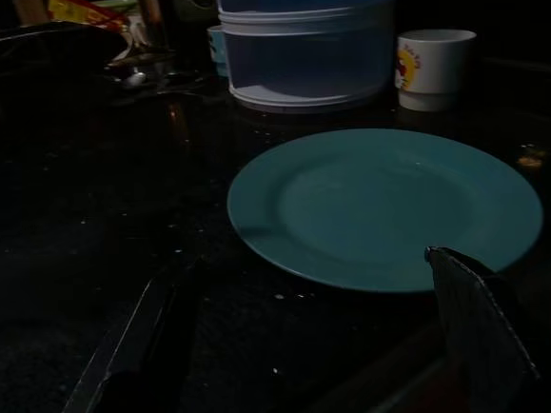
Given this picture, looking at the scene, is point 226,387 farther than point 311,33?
No

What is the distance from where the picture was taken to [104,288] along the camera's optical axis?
25.4 cm

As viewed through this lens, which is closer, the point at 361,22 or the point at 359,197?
the point at 359,197

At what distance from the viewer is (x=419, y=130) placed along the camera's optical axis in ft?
1.356

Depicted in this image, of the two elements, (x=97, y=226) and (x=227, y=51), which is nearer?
(x=97, y=226)

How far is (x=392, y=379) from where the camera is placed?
18.4 centimetres

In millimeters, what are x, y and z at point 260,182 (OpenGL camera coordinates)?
(-12, 19, -302)

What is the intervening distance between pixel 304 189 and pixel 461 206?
11.5 centimetres

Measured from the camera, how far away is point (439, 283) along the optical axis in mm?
100

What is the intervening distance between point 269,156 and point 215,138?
142 millimetres

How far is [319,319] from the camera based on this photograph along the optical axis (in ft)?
0.711

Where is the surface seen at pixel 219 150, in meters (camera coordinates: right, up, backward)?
(-0.061, 0.061, -0.422)

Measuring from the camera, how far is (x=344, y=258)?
234 millimetres

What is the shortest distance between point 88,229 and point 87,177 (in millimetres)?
102

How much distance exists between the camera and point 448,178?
0.972 feet

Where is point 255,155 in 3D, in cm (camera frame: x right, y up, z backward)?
(-2.1, 5.3, -39.9)

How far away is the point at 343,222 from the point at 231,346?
0.372ft

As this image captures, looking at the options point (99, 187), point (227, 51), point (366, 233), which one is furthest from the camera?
point (227, 51)

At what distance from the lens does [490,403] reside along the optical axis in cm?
7.4

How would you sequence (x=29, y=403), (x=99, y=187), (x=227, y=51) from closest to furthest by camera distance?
1. (x=29, y=403)
2. (x=99, y=187)
3. (x=227, y=51)

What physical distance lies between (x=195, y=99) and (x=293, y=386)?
50.4cm

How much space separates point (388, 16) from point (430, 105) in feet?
0.380

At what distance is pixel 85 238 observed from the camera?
11.92 inches
